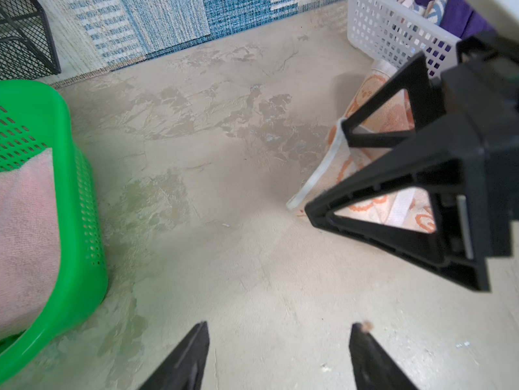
Prompt: Which way should the white basket @ <387, 30> slide to reach the nearer side edge of the photo, left or right?
(A) right
(B) left
Response: A

Prompt: If an object sitting exactly at the photo's centre swapped places with the pink towel @ <20, 239>, which way would that object move, left or right?
(A) left
(B) right
Response: A

